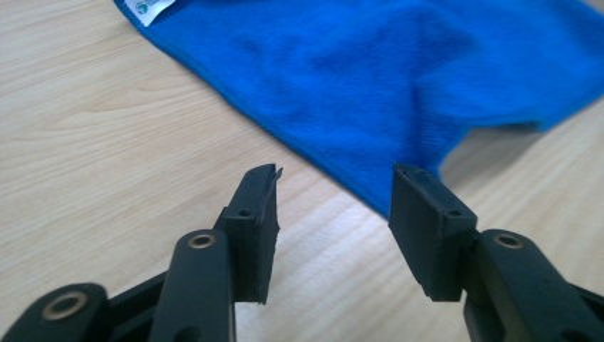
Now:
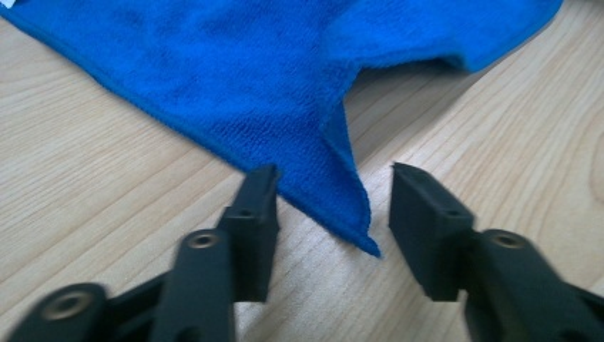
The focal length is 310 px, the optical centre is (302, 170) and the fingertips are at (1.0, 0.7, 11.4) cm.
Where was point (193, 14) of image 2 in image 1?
[299, 49]
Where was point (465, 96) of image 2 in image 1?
[532, 149]
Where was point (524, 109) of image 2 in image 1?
[584, 167]
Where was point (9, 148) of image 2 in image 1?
[157, 148]
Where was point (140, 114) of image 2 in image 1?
[260, 131]
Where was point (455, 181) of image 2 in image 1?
[526, 222]
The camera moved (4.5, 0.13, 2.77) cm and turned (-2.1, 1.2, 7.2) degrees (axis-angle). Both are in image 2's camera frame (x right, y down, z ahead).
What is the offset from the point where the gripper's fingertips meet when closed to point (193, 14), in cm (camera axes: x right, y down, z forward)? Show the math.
In image 1: (299, 49)
Lens distortion: small
Corrected for the turn = (299, 49) rotated by (2.1, -1.2, -7.2) degrees = (276, 37)
Shift in x = 276 - 193 = 83 px
Pixels from centre = 276 - 302 = -26 px
Depth = (focal length × move right - pixels from centre × move ahead) / shift = (310 × 4.5 - (-26) × 2.77) / 83 = (1395 - (-72.02)) / 83 = 1467.02 / 83 = 17.7 cm
Right of the camera = (x - centre x) × depth / focal length = (193 - 302) × 17.7 / 310 = -6.2 cm
Down from the camera = (y - centre y) × depth / focal length = (14 - 170) × 17.7 / 310 = -8.9 cm
Offset = (right, down, depth) - fingertips = (-6.2, -8.9, 17.7) - (1.0, 0.7, 11.4) = (-7.2, -9.6, 6.3) cm
Would closing now pinch that exact spot? no
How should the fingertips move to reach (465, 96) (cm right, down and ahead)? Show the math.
In image 1: (532, 149)
Lens distortion: small
Corrected for the turn = (532, 149) rotated by (2.1, -1.2, -7.2) degrees = (518, 110)
Shift in x = 518 - 465 = 53 px
Pixels from centre = 518 - 302 = 216 px
Depth = (focal length × move right - pixels from centre × move ahead) / shift = (310 × 4.5 - 216 × 2.77) / 53 = (1395 - 598.32) / 53 = 796.68 / 53 = 15.0 cm
Right of the camera = (x - centre x) × depth / focal length = (465 - 302) × 15.0 / 310 = 7.9 cm
Down from the camera = (y - centre y) × depth / focal length = (96 - 170) × 15.0 / 310 = -3.6 cm
Offset = (right, down, depth) - fingertips = (7.9, -3.6, 15.0) - (1.0, 0.7, 11.4) = (6.9, -4.3, 3.6) cm
Would closing now pinch that exact spot? no
